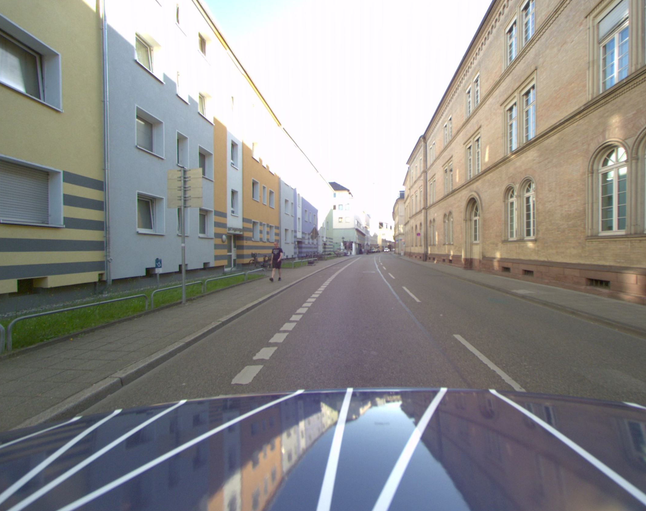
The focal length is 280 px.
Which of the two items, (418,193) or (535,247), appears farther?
(418,193)

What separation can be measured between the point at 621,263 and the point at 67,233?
14.4 m

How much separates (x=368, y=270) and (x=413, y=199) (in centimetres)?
2186

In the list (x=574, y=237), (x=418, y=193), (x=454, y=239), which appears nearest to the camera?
(x=574, y=237)

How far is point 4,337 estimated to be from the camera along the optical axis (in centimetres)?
504

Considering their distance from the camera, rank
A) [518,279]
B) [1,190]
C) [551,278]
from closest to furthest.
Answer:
[1,190] < [551,278] < [518,279]

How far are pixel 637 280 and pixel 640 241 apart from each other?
1.00 m

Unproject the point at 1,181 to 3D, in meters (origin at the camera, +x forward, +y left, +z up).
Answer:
(6.47, 6.60, 1.56)

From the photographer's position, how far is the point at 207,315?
22.9ft

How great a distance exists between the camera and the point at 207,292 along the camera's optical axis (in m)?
9.49

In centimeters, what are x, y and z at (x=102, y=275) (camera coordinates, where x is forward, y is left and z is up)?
(846, 606, -52)

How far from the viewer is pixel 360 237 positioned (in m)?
74.2

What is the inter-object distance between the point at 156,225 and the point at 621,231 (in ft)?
49.4

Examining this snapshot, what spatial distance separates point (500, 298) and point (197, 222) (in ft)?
41.1

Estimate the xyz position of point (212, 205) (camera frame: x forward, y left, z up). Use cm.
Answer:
(1404, 521, 244)

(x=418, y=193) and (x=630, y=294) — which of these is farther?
(x=418, y=193)

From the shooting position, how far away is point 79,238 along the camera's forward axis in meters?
7.83

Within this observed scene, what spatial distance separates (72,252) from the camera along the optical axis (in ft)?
25.0

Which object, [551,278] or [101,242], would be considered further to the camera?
[551,278]

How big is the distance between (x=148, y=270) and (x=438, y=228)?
2307 cm

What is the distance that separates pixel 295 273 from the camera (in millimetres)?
17323

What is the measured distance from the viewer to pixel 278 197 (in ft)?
78.7

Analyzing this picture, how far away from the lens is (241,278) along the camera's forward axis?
13156 mm
